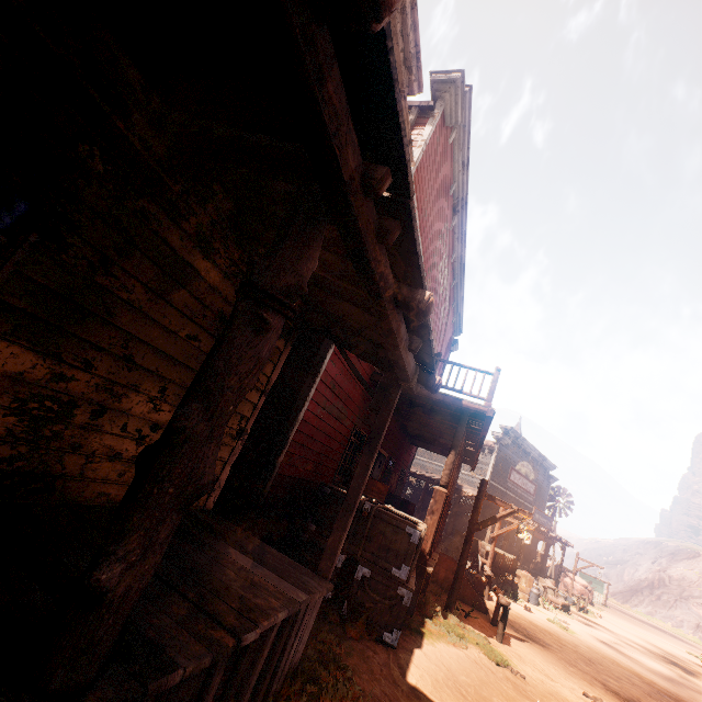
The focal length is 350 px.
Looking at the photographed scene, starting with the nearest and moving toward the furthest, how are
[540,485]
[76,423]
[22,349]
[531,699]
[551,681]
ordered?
[22,349]
[76,423]
[531,699]
[551,681]
[540,485]

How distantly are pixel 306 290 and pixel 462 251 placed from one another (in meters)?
15.3

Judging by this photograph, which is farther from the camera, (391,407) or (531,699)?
(531,699)

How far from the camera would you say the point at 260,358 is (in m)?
1.82

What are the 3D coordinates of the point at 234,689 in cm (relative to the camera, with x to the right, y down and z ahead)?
(-83, 239, 248)

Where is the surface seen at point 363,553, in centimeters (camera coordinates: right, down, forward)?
(22, 354, 614)

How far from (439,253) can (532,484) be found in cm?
2193

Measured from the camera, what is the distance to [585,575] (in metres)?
37.3

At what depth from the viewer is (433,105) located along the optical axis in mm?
8953

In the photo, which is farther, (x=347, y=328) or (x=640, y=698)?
(x=640, y=698)

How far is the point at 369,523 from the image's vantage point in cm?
626

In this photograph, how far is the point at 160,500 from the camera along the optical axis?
1.55 metres

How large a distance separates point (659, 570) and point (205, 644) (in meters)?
85.9

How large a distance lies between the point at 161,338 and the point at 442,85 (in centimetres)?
977

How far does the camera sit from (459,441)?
8.74m

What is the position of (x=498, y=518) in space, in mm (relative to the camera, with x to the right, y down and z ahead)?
(3862, 4378, 9188)

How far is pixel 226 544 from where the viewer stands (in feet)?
12.1

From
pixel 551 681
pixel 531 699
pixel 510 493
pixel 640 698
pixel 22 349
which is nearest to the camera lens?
pixel 22 349

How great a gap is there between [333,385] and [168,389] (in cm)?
433

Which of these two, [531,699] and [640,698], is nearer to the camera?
[531,699]

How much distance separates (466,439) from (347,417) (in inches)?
207

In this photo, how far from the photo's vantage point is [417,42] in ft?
19.2

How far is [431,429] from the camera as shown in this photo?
532 inches
